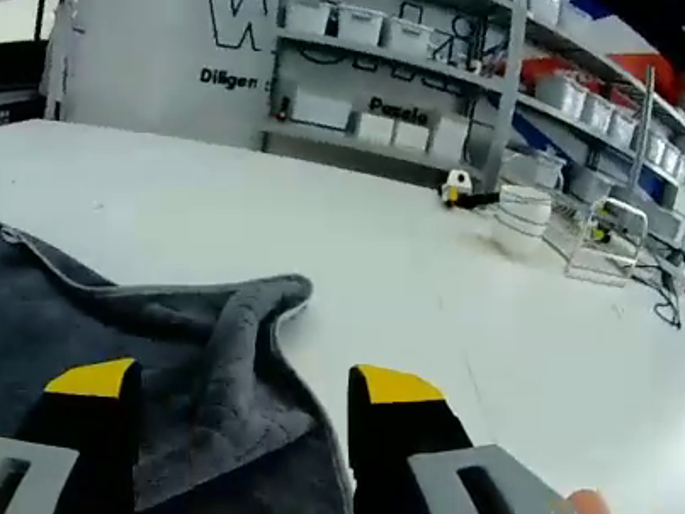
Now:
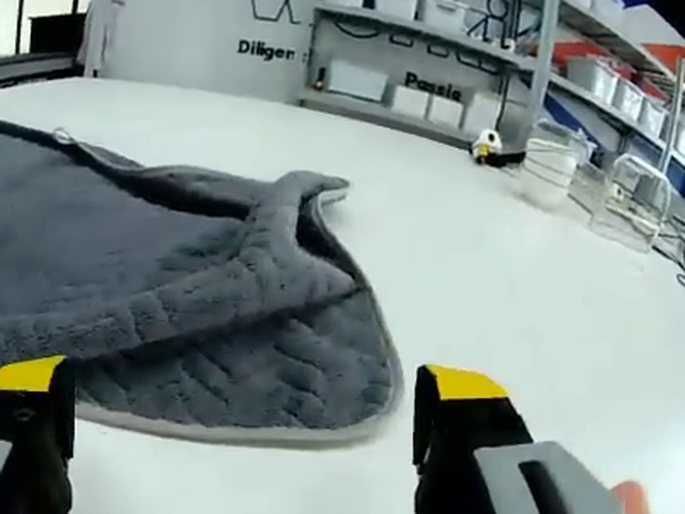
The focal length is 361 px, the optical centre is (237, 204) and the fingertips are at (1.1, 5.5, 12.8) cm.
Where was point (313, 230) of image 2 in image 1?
[271, 361]
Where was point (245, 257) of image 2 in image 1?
[205, 417]
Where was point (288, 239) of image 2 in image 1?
[246, 379]
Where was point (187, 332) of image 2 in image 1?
[159, 503]
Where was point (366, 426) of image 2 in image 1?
out of view
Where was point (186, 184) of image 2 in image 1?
[141, 306]
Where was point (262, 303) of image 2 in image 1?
[224, 467]
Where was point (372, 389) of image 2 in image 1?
out of view
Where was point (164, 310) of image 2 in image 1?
[135, 486]
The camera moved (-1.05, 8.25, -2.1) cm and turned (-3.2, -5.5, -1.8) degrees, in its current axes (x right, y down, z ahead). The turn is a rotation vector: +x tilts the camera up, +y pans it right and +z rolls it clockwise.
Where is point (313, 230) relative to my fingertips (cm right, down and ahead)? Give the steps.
In image 1: (271, 361)
Lens distortion: too large to triangulate
Depth: about 27.1 cm
Right of the camera = (x - centre x) * depth / focal length = (313 - 237) * 27.1 / 361 = 5.7 cm
Down from the camera = (y - centre y) * depth / focal length = (230 - 204) * 27.1 / 361 = 2.0 cm
From the fingertips = (right, down, depth) - fingertips = (5.7, 2.0, 27.1) - (1.1, 5.5, 12.8) = (4.6, -3.5, 14.3) cm
Would the fingertips close on that exact spot? no
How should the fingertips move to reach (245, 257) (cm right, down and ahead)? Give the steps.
In image 1: (205, 417)
Lens distortion: too large to triangulate
Depth: about 18.8 cm
Right of the camera = (x - centre x) * depth / focal length = (245 - 237) * 18.8 / 361 = 0.4 cm
Down from the camera = (y - centre y) * depth / focal length = (257 - 204) * 18.8 / 361 = 2.8 cm
From the fingertips = (right, down, depth) - fingertips = (0.4, 2.8, 18.8) - (1.1, 5.5, 12.8) = (-0.7, -2.7, 6.0) cm
Would the fingertips close on that exact spot? no
